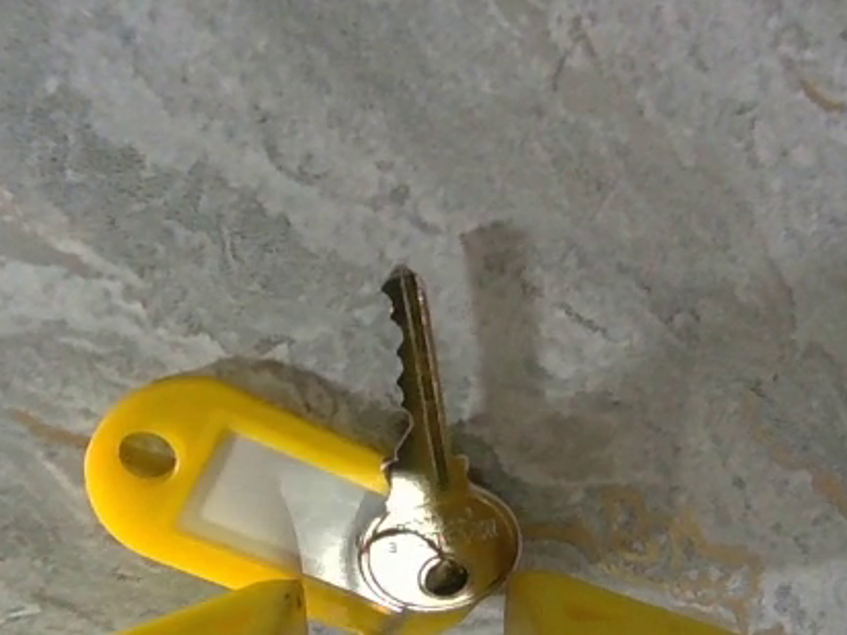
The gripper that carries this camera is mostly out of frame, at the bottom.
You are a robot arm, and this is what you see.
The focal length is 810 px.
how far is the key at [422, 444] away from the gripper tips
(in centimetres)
2.2cm.
